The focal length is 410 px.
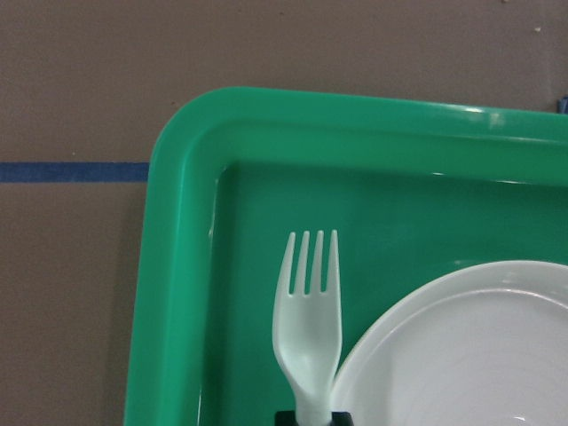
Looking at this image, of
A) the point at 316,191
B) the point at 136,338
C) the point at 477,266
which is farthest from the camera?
the point at 316,191

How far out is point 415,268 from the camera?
0.196 m

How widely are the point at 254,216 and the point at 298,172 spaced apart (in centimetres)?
3.0

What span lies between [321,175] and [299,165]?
1.2 cm

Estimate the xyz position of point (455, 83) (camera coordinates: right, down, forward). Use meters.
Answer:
(0.087, -0.067, 0.209)

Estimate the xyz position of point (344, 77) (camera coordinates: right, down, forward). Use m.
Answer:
(0.030, -0.069, 0.206)

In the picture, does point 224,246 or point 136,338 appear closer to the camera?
point 136,338

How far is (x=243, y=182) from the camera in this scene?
0.195 m

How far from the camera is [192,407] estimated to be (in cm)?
17.6

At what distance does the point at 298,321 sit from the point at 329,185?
7.1cm

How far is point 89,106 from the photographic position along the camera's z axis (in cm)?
19.8

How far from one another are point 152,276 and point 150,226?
0.019m

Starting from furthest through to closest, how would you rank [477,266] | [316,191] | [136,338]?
1. [316,191]
2. [477,266]
3. [136,338]

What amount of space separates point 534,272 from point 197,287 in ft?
0.487

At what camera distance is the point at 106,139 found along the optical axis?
196mm

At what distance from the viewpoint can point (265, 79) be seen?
0.204m

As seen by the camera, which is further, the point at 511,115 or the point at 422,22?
the point at 422,22

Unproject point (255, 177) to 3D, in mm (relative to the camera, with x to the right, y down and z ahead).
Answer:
(-14, -18, 196)

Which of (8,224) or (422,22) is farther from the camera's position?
(422,22)

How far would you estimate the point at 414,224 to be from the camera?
198 mm

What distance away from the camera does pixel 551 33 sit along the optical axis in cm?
21.5

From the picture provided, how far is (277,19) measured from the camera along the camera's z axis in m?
0.208

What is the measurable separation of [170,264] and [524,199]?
0.169m
